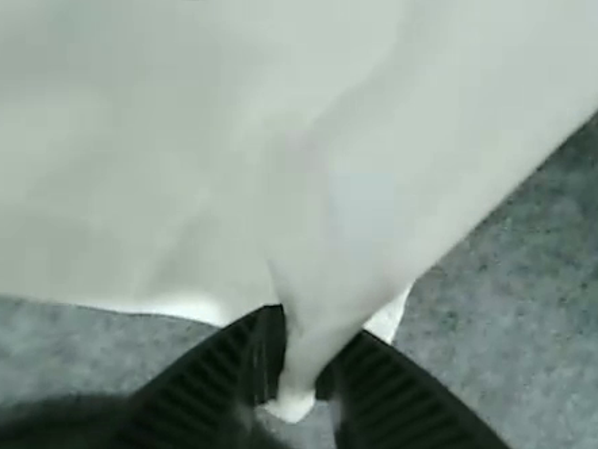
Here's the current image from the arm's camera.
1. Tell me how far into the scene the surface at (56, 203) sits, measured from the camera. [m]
0.144m
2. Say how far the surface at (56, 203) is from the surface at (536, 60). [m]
0.121m
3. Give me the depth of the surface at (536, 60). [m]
0.151m
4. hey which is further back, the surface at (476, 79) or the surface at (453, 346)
The surface at (453, 346)
